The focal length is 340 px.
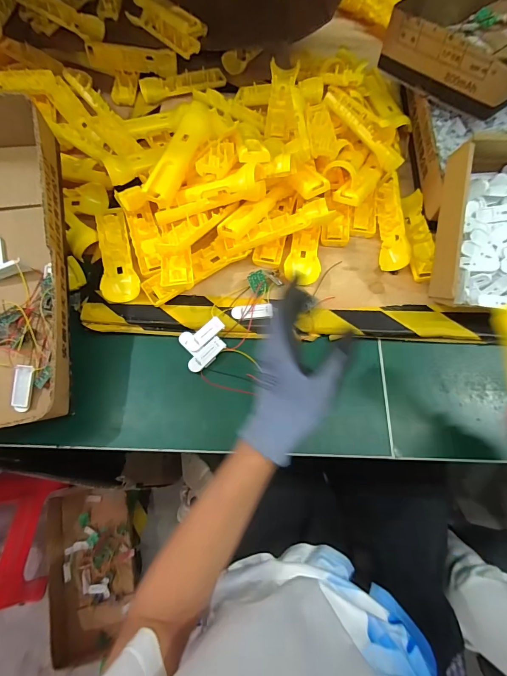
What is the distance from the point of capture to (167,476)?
2.706 feet

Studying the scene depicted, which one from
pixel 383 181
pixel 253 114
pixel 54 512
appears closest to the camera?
pixel 383 181

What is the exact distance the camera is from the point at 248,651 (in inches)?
10.29

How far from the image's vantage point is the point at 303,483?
54.1 centimetres

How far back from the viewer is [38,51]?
25.21 inches

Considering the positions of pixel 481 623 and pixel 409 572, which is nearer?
pixel 409 572

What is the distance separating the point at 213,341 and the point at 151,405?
4.65 inches

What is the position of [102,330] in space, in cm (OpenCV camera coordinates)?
(-21.1, -1.0, 47.2)

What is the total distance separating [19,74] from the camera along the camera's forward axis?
0.610m

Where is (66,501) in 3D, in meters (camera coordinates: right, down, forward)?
(-0.577, 0.505, 1.040)

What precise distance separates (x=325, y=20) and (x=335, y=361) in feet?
2.279

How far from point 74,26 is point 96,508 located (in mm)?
1196

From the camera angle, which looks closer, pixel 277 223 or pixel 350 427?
pixel 350 427

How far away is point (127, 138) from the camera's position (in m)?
0.565

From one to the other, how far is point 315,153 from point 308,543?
56.7cm

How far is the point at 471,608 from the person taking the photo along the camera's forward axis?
578 millimetres

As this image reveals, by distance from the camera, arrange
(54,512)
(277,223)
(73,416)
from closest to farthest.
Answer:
(73,416) → (277,223) → (54,512)

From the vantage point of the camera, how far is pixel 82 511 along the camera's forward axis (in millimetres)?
1034

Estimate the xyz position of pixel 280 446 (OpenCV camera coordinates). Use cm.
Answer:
(2.5, 10.2, 31.7)

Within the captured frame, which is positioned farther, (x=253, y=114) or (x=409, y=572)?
(x=253, y=114)

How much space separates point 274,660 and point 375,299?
16.40 inches

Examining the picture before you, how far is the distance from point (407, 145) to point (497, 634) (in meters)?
0.851

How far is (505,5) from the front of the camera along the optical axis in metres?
0.623
